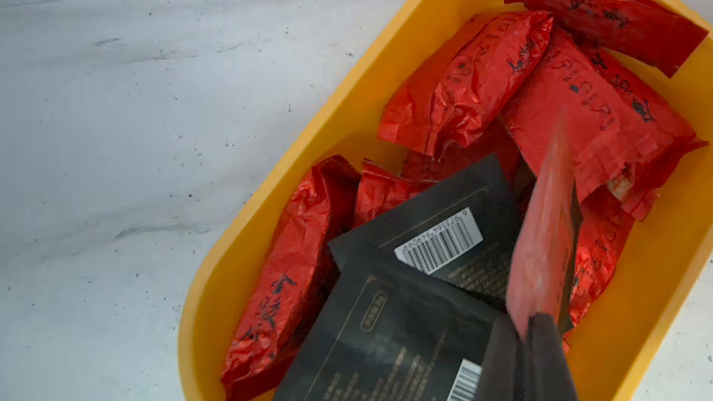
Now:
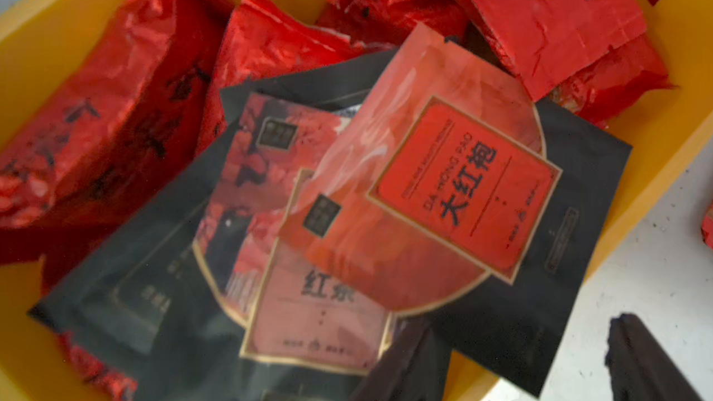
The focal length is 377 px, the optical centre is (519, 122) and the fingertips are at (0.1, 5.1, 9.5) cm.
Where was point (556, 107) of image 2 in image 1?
[610, 193]
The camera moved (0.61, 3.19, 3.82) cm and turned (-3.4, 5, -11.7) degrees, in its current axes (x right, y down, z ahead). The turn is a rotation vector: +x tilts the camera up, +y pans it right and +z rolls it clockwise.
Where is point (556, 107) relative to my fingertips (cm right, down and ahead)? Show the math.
In image 1: (610, 193)
Lens distortion: small, but non-square pixels can throw off triangulation
Depth ≈ 13.6 cm
Right of the camera = (x − centre x) × depth ÷ focal length = (556 − 519) × 13.6 ÷ 377 = 1.3 cm
Down from the camera = (y − centre y) × depth ÷ focal length = (107 − 122) × 13.6 ÷ 377 = -0.5 cm
Offset = (right, down, depth) − fingertips = (1.3, -0.5, 13.6) − (0.1, 5.1, 9.5) = (1.2, -5.6, 4.1) cm
Between the fingers? no
